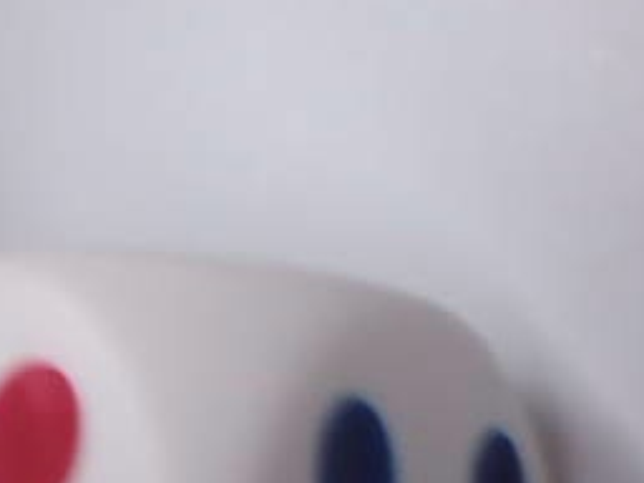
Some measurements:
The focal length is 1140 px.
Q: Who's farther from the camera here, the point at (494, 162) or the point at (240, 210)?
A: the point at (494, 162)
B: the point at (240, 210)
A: B
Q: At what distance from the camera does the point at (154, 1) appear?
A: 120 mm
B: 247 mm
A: B
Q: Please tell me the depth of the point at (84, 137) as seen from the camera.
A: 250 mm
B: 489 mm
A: A
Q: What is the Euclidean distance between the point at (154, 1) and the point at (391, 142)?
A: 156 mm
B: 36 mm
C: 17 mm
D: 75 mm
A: D
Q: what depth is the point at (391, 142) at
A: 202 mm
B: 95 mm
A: A
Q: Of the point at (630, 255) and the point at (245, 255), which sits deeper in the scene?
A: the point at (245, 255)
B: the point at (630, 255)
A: A
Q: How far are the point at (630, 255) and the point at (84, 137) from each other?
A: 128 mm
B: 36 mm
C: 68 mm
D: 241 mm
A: A
